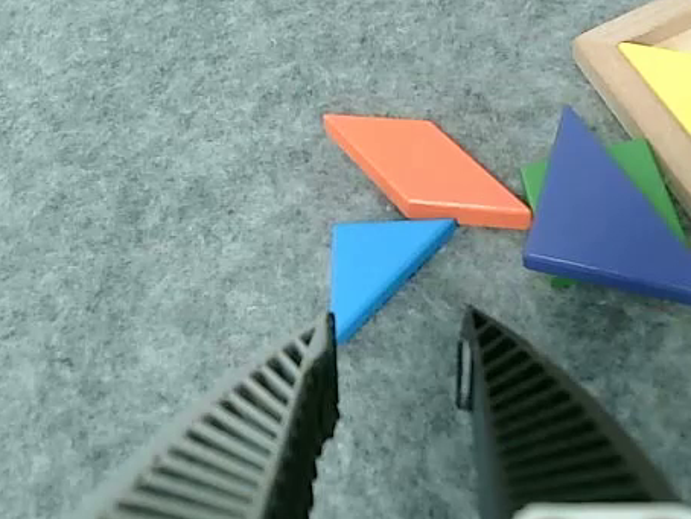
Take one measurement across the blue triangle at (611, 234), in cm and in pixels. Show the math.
Actual size: about 2.7 cm
Edge pixels: (563, 275), (649, 204)
Size in pixels = sqrt((649 - 563)^2 + (275 - 204)^2) = 112 px
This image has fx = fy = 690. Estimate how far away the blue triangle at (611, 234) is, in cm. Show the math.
Distance from the camera = focal length * actual size / size in pixels = 690 * 2.7 / 112 = 16.6 cm
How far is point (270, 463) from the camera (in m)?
0.089
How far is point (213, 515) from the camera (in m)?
0.081
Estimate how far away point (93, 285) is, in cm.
18.7
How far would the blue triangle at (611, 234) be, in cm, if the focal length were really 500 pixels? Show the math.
Distance from the camera = focal length * actual size / size in pixels = 500 * 2.7 / 112 = 12.1 cm
